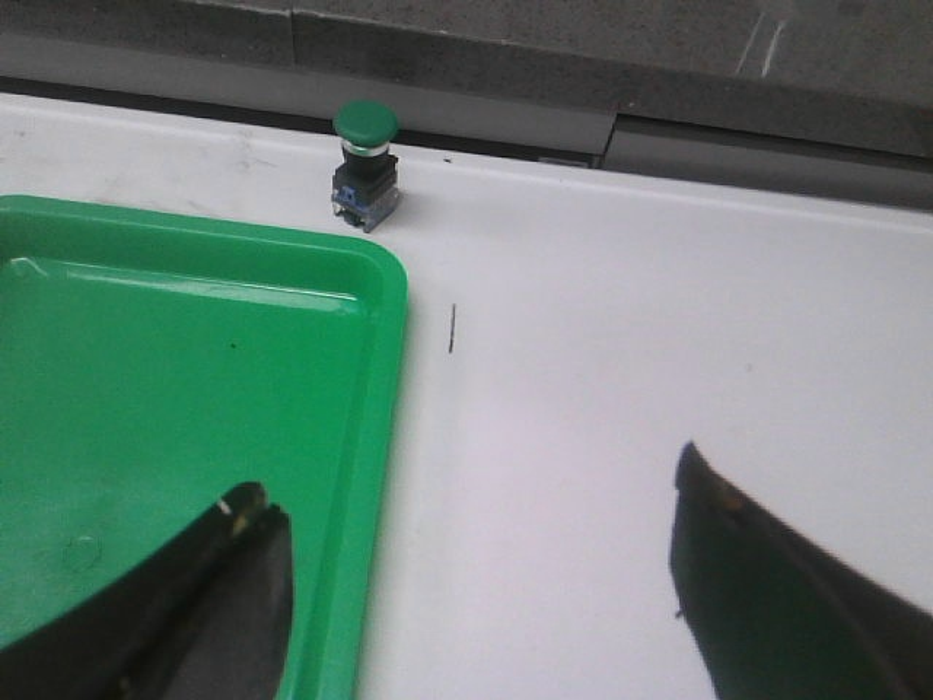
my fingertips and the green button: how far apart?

35.5 cm

